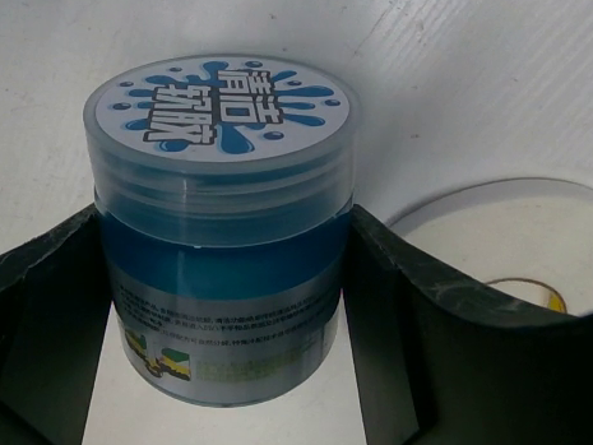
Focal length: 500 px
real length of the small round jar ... 93 millimetres
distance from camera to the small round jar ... 101 millimetres
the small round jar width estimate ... 59 millimetres
